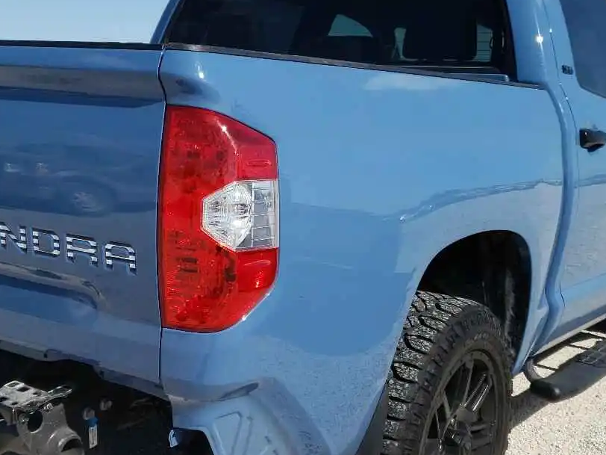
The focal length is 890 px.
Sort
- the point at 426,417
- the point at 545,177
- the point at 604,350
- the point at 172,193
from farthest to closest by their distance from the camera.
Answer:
the point at 604,350
the point at 545,177
the point at 426,417
the point at 172,193

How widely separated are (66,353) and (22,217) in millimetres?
355

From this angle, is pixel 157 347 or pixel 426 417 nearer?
pixel 157 347

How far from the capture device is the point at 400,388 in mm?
2574

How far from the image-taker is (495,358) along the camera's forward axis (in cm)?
304

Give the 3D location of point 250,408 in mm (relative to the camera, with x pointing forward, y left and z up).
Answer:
(2128, 127, -434)

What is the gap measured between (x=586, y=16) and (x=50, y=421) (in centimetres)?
303

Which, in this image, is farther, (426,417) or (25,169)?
(426,417)

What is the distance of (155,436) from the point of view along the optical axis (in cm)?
369

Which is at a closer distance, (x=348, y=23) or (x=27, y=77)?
(x=27, y=77)

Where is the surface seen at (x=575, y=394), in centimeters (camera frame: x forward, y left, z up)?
(361, -107, -66)

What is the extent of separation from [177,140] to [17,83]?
514 mm

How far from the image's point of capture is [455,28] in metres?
3.71

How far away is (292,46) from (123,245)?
2052 millimetres

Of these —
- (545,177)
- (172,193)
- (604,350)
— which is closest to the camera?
(172,193)

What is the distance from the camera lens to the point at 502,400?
10.3 ft

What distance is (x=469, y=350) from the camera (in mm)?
2831

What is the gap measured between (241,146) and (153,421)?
1.37 m

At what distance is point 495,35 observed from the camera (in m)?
3.60

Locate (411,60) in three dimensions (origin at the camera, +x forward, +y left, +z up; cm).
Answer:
(374, -44, 68)

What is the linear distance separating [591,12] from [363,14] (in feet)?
3.68

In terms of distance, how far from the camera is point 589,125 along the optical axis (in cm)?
366

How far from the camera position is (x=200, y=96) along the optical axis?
1.93 metres
